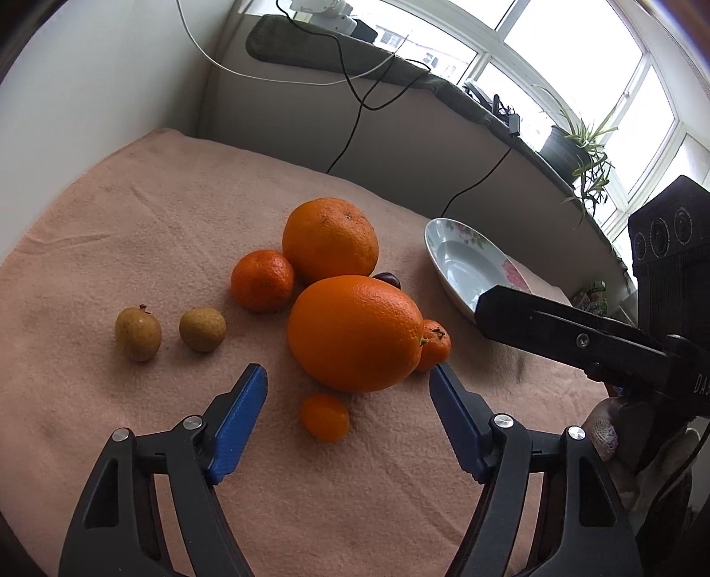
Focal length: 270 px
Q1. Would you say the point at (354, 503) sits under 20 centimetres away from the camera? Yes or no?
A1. Yes.

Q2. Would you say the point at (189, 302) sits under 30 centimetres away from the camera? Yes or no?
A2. Yes.

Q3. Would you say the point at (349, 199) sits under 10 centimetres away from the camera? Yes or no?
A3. No.

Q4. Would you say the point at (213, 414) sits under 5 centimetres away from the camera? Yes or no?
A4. No.

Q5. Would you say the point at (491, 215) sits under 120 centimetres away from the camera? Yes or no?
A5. Yes.

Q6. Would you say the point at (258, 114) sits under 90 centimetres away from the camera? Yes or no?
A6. Yes.

